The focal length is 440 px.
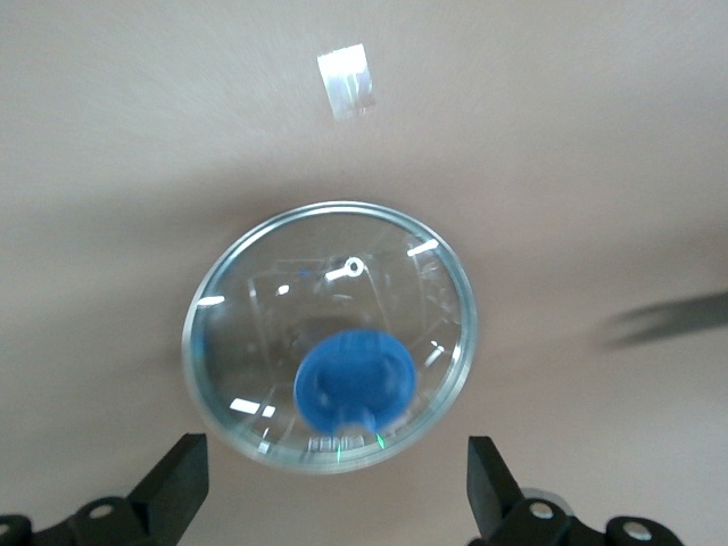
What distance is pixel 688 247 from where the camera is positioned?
0.314 meters

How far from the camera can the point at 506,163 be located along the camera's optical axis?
0.262 metres

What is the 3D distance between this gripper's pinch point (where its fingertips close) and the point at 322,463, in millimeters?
144

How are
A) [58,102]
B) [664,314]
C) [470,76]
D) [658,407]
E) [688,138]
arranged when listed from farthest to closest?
[658,407] → [664,314] → [688,138] → [470,76] → [58,102]

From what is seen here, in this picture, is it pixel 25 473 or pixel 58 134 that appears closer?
pixel 58 134

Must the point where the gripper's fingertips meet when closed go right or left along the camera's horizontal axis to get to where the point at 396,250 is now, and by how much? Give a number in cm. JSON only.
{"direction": "right", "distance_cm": 2.7}

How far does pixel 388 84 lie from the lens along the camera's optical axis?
23.3 cm

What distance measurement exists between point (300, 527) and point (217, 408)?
11.0cm

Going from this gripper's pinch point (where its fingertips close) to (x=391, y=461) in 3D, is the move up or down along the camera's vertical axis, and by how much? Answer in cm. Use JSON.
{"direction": "down", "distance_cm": 6.5}

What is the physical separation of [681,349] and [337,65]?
1.086ft

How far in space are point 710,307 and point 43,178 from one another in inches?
17.47

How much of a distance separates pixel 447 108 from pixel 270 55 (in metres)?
0.098

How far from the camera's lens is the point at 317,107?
8.98 inches

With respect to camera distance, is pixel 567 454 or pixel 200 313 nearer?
pixel 200 313

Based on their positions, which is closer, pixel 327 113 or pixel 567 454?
pixel 327 113

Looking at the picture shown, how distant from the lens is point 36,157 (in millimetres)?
205

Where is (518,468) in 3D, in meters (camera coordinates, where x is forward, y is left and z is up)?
(0.338, -0.116, -0.147)

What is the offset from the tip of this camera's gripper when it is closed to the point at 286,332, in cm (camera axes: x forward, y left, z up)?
(9.7, 3.8, 3.0)

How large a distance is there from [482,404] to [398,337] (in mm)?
86

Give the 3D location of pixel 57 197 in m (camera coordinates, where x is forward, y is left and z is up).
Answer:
(0.212, 0.150, 0.039)

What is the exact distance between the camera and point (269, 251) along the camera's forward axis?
245 millimetres

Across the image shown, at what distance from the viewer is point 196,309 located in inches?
9.66

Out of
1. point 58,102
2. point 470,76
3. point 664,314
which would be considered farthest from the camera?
point 664,314

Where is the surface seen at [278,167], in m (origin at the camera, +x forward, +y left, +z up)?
(0.232, 0.047, 0.058)

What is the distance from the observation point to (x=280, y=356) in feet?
0.867

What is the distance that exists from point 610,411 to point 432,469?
0.491ft

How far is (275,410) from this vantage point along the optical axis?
0.898 ft
